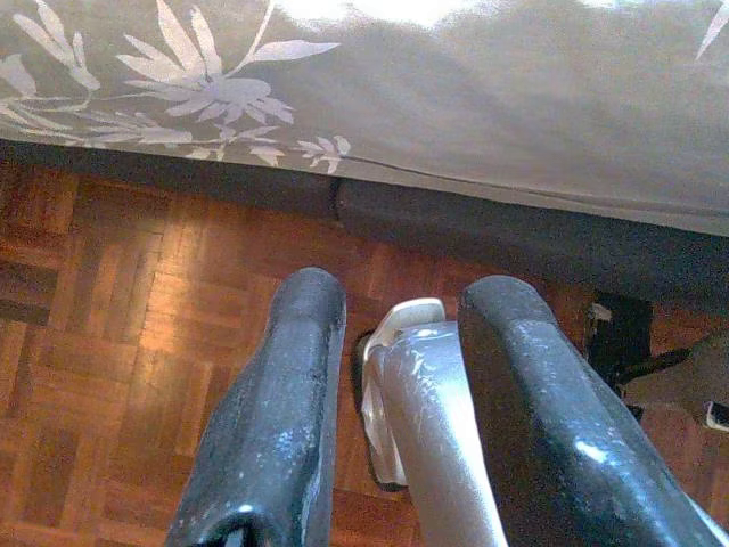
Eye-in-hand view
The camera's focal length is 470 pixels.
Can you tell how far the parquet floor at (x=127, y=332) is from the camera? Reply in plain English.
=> It's about 66.6 cm away.
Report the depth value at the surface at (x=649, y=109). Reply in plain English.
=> Looks like 20.7 cm.
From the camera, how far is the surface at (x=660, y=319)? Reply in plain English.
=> Maybe 65.8 cm.
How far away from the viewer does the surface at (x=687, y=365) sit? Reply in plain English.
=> The depth is 44.8 cm.
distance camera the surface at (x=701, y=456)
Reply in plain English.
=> Roughly 66.1 cm from the viewpoint.
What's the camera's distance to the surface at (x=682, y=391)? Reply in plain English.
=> 45.0 cm.
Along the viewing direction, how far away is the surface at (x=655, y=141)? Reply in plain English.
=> Looks like 22.5 cm.
